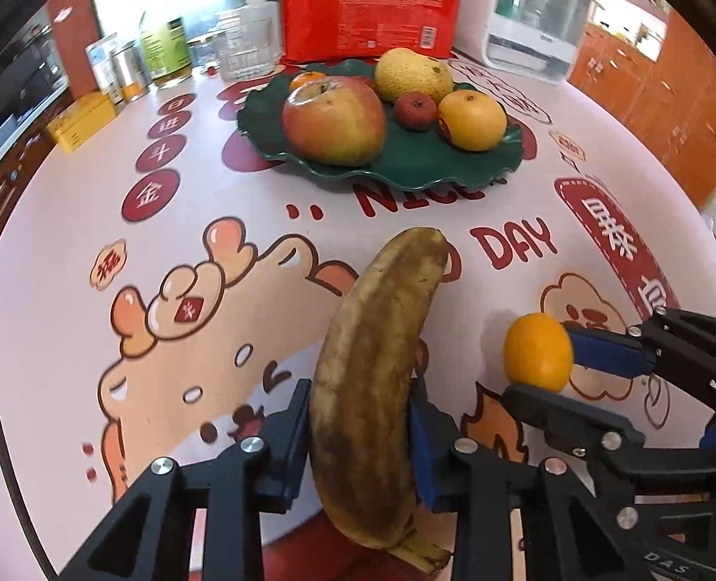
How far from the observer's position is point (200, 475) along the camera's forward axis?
0.209 feet

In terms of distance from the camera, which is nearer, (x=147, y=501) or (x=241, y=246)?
(x=147, y=501)

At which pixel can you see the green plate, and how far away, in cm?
[455, 167], 20.2 cm

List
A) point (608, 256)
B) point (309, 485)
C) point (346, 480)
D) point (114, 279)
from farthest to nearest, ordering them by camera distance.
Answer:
point (608, 256), point (114, 279), point (309, 485), point (346, 480)

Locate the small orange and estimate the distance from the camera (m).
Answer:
[538, 352], 0.101 m

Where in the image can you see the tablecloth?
(58, 253)

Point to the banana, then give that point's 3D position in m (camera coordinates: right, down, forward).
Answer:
(381,387), at (0.008, 0.032, 0.097)

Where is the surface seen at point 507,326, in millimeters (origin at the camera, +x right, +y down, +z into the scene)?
(79, 18, 148)

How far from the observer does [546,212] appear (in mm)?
199

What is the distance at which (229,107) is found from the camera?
0.873ft

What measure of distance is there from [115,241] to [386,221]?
191mm

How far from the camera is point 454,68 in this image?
375 millimetres

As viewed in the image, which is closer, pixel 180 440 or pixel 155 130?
pixel 180 440

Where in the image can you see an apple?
(334, 120)

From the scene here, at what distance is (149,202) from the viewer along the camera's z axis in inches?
7.34

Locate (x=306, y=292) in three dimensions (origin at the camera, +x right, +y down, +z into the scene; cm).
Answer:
(-2.6, 0.1, 15.2)

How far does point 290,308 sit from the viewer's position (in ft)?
0.482

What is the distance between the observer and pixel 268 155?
0.559 ft

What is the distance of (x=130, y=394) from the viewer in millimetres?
117

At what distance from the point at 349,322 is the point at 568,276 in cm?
15.8

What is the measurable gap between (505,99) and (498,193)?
0.241 meters

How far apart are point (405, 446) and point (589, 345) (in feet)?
0.300
